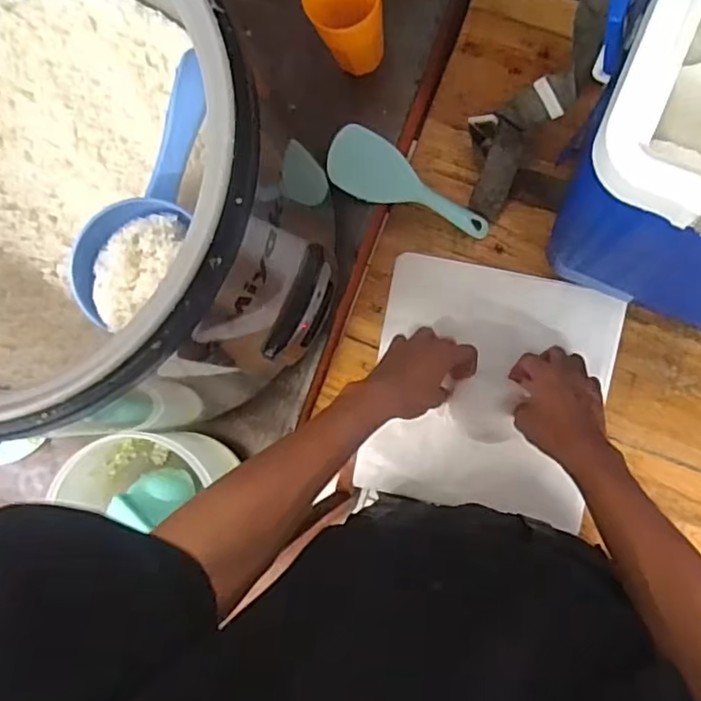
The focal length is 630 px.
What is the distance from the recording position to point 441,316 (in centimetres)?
71.4

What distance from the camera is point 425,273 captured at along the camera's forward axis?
71.4 centimetres

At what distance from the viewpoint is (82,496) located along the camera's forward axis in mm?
630

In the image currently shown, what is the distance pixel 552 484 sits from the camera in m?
0.67

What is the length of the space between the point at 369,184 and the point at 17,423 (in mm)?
417

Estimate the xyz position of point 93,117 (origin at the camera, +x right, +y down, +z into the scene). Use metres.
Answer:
(-0.204, -0.186, 0.522)

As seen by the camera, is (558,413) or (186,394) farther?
(186,394)

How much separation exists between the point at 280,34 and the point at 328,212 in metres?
0.24

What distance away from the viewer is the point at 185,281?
37.9 cm

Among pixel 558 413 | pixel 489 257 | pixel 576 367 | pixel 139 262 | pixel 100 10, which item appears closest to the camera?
pixel 139 262

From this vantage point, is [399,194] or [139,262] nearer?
[139,262]

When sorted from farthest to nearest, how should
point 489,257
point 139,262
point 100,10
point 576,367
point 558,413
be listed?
point 489,257
point 576,367
point 558,413
point 100,10
point 139,262

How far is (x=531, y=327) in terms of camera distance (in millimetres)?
694

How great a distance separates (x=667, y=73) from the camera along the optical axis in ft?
1.24

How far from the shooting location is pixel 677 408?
67.2 cm

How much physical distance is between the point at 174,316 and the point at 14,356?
195 mm

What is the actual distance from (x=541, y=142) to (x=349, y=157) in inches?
8.23

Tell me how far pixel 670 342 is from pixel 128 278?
0.56 metres

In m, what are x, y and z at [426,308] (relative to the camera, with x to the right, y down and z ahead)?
(0.087, -0.047, 0.715)

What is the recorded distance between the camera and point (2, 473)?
2.412ft

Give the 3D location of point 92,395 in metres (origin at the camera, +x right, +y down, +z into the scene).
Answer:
(-0.156, 0.028, 0.395)

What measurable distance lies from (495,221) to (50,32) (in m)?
0.46
